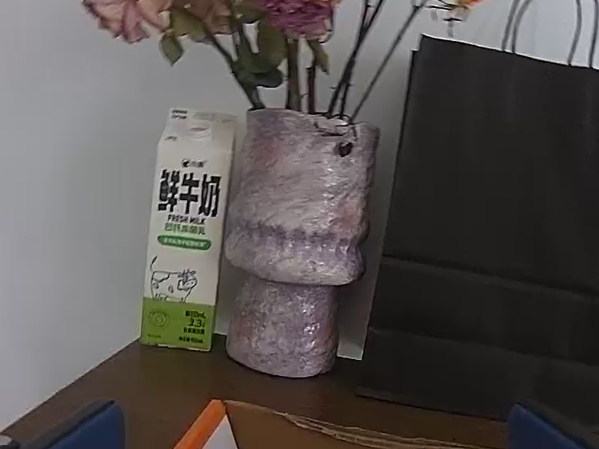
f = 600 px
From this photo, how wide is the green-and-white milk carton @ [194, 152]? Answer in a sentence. I'd estimate 7.1 cm.
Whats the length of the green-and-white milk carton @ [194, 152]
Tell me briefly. 23.5 cm.
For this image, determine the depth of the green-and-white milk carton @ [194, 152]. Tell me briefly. 55.5 cm from the camera.
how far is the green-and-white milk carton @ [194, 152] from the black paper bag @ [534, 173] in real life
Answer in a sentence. My estimate is 31.1 cm.
